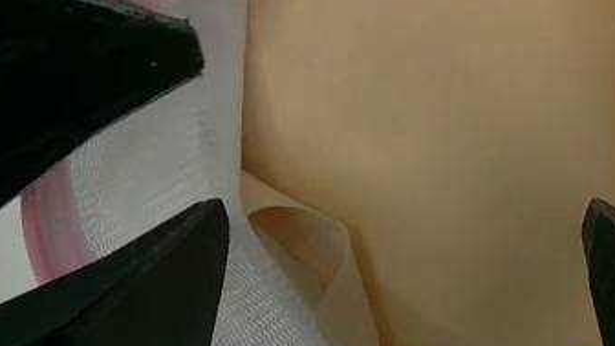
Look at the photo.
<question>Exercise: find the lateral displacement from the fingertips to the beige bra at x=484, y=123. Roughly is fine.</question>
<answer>0.02 metres to the right</answer>
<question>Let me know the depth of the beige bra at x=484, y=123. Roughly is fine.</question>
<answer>Roughly 0.16 metres</answer>
